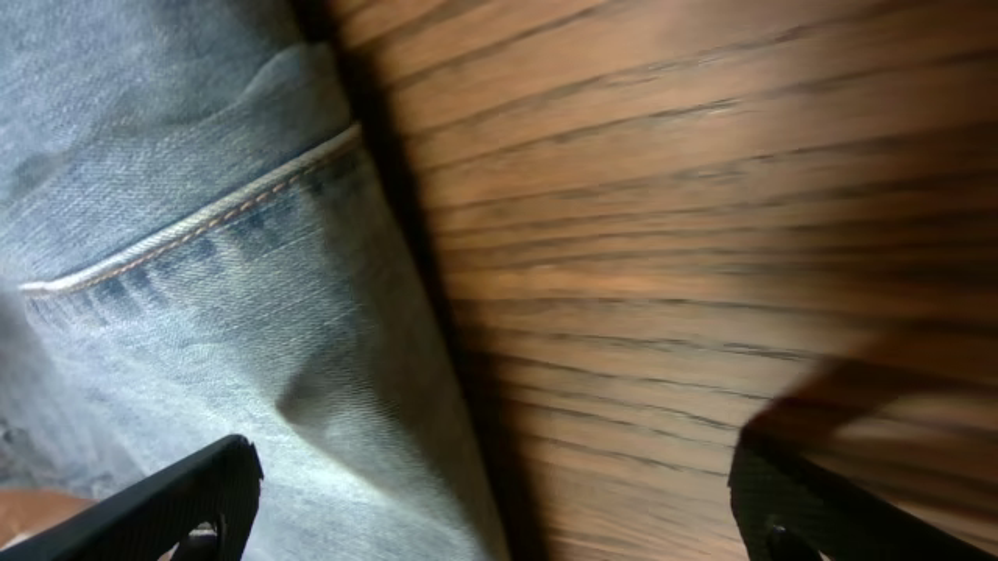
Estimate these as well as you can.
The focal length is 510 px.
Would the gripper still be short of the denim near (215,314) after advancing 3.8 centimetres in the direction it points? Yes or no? No
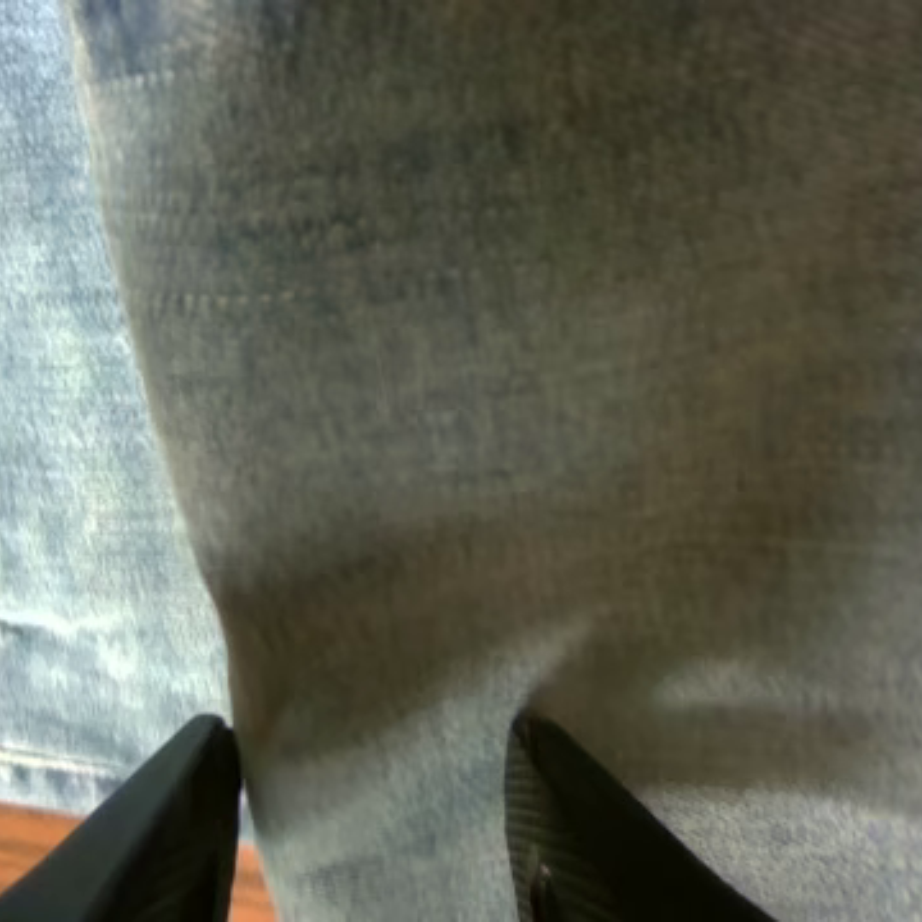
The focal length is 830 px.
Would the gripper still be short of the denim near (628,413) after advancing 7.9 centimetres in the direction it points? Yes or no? No
